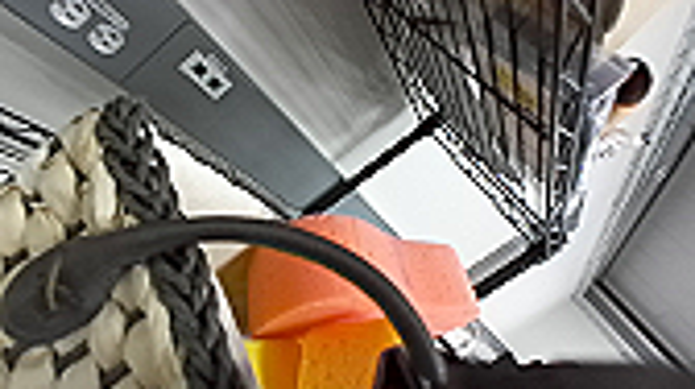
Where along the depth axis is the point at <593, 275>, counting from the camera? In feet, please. about 11.1 ft
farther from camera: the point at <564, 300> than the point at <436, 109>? yes
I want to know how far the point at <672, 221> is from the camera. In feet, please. about 7.9 ft
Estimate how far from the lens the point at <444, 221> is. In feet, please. about 4.0 ft
